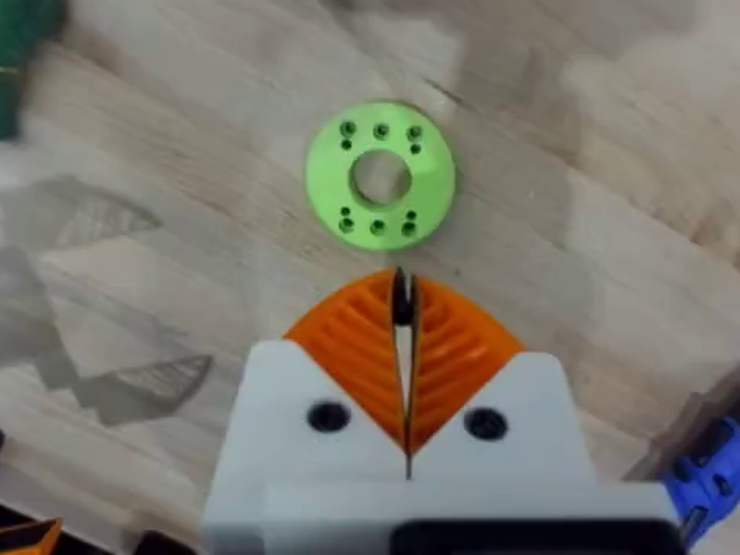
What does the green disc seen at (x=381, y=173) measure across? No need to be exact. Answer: 89 mm
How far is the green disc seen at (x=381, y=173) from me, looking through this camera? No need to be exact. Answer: 358 mm
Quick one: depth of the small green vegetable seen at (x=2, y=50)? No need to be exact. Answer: 318 mm
